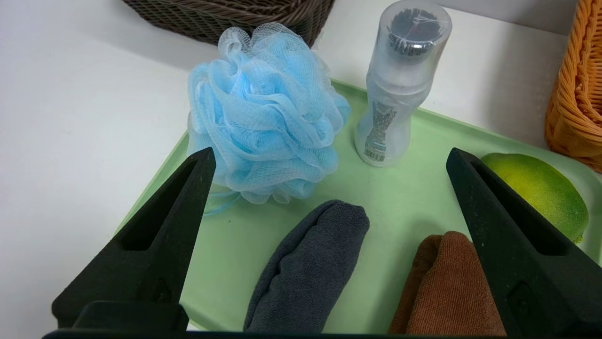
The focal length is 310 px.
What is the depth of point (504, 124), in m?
0.30
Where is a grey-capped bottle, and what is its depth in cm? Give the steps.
Position in the image: (400, 84)
Edges: (367, 71), (429, 93)
Span in the image = √((429 - 367)² + (93 - 71)²) = 66 px
Physical span ≈ 4.1 cm
Distance = focal length · physical span / span in the image = 310 · 4.1 / 66 = 19.3 cm
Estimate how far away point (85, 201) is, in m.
0.31
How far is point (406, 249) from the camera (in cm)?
26.8
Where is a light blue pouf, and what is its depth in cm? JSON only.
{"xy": [268, 117], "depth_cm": 20.7}
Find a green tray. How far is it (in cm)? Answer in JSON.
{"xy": [414, 197], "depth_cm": 28.8}
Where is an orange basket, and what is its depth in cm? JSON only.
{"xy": [574, 94], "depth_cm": 21.2}
